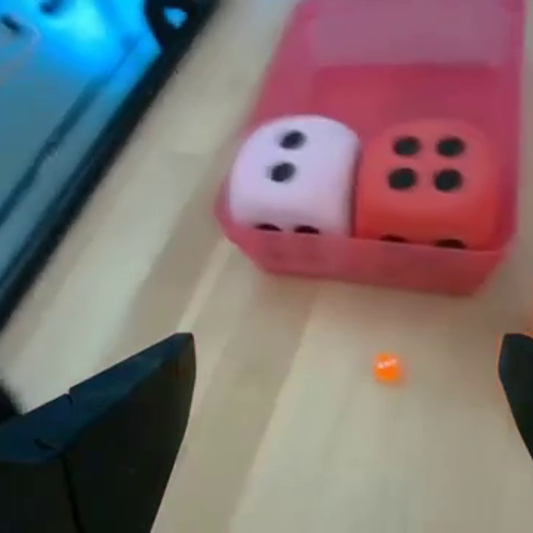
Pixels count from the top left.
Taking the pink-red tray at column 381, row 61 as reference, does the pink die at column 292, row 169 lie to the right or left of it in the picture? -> left
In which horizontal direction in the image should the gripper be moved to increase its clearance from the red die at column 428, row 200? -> left
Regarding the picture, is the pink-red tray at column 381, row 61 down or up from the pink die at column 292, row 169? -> up
